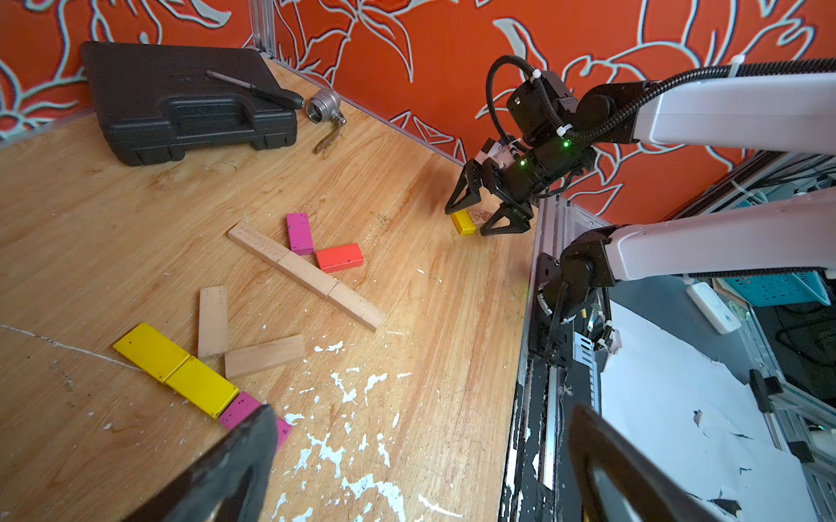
gripper to the orange block at (x=341, y=258): go left or go right?
Left.

Is the purple block at (x=300, y=236) positioned to the left or right of the gripper in this frame?
Left.

Along the gripper's forward direction, how far do the fingertips have left to the orange block at (x=341, y=258), in cm? Spell it out.
Thirty centimetres.

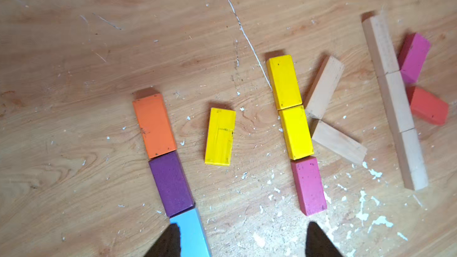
gripper to the small yellow block at (x=221, y=123): go left or go right?
Left.

Is the short yellow block at (x=279, y=65) positioned to the left or right of the gripper in this frame?
Right.

Along the gripper's forward direction, how far do the fingertips have left to the purple block at (x=168, y=174), in cm? Spell it out.
Eleven centimetres.

